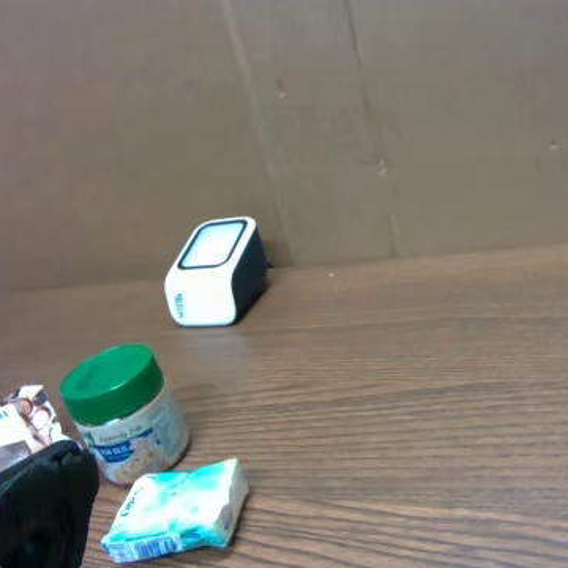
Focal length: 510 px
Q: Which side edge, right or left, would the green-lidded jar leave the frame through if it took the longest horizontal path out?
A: right
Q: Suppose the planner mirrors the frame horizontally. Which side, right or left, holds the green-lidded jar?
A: right
